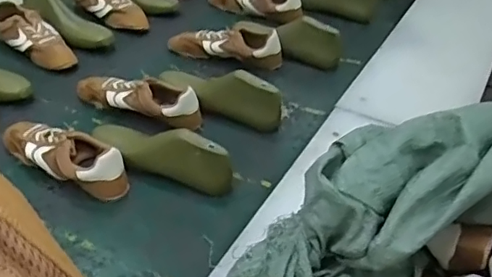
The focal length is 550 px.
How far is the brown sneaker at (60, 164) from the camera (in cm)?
93.0
